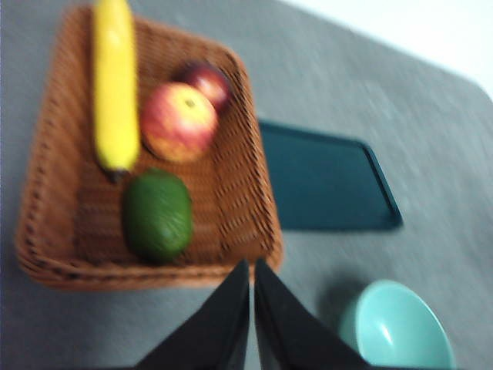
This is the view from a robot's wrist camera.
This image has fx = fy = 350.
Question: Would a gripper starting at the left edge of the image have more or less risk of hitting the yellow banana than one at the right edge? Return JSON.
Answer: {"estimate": "more"}

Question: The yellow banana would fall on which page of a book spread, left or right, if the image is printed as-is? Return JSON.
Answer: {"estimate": "left"}

